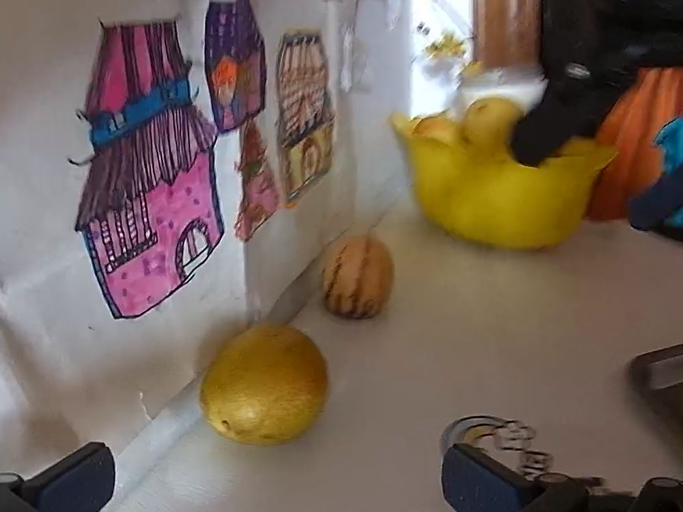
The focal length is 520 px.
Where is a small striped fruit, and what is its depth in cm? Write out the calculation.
Pixel: (360, 269)
Endpoints: (358, 236), (358, 318)
Apparent size = 318 - 236 = 82 px
Real size ~ 5.3 cm
Depth = focal length * real size / apparent size = 520 * 5.3 / 82 = 33.6 cm
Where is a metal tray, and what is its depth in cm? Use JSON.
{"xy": [656, 375], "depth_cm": 25.5}
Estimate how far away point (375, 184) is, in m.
0.45
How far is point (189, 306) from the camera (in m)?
0.22
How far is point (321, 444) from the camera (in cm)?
23.8
